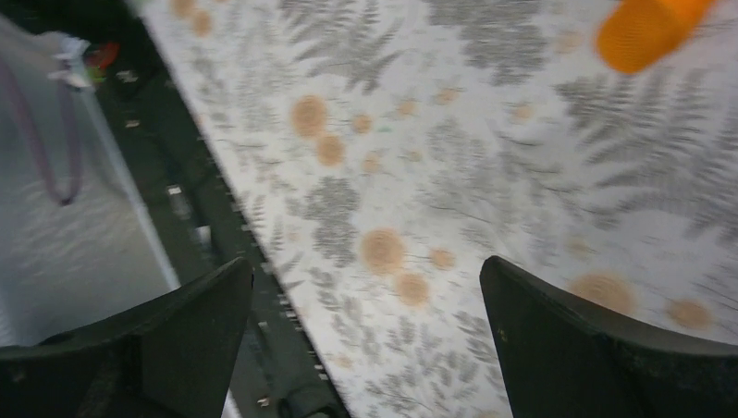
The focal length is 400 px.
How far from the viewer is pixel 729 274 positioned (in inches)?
10.30

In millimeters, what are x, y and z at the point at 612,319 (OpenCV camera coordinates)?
(53, 24, 86)

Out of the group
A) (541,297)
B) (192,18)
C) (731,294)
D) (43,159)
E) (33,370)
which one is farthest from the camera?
(43,159)

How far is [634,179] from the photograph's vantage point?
0.282 m

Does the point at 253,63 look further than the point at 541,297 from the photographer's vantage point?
Yes

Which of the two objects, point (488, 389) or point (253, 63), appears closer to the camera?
point (488, 389)

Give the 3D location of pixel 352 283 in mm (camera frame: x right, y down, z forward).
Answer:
(-15, 69, 367)

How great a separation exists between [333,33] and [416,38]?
0.269ft

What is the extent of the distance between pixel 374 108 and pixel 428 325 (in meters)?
0.195

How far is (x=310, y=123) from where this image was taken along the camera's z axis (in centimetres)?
38.4

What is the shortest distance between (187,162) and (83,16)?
19.2cm

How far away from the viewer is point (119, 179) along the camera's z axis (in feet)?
1.585

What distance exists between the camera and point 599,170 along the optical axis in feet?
0.953

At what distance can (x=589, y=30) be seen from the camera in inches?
11.52

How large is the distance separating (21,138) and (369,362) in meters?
0.585

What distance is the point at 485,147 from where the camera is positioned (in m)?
0.322

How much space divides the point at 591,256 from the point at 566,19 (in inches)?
6.98

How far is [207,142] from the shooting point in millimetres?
434

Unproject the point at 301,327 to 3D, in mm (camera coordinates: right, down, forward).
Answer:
(-66, 116, 388)

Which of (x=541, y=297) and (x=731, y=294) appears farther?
(x=731, y=294)

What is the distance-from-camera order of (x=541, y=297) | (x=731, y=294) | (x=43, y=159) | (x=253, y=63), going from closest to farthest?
(x=541, y=297) < (x=731, y=294) < (x=253, y=63) < (x=43, y=159)

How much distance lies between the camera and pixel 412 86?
0.345 meters

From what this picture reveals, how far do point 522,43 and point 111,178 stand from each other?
47.9cm
